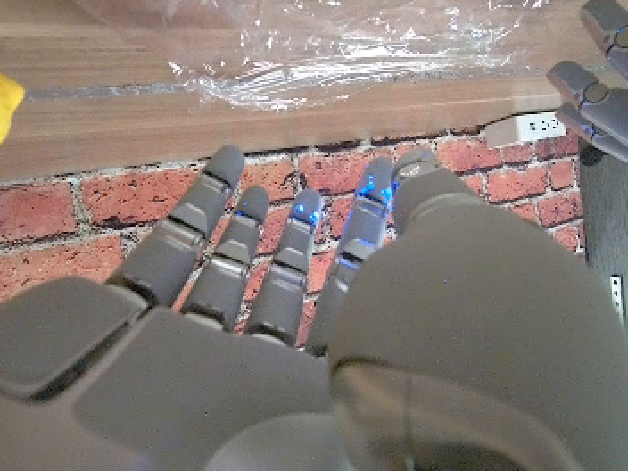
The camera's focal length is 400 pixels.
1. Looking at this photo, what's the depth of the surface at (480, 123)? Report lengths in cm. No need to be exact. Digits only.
78
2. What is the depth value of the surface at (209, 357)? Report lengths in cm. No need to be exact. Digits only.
7
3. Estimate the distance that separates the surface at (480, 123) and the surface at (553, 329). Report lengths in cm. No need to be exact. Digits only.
82
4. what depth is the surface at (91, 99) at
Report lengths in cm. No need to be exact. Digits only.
26
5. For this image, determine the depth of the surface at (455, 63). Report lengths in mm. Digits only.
345
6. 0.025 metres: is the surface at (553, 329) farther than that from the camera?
Yes
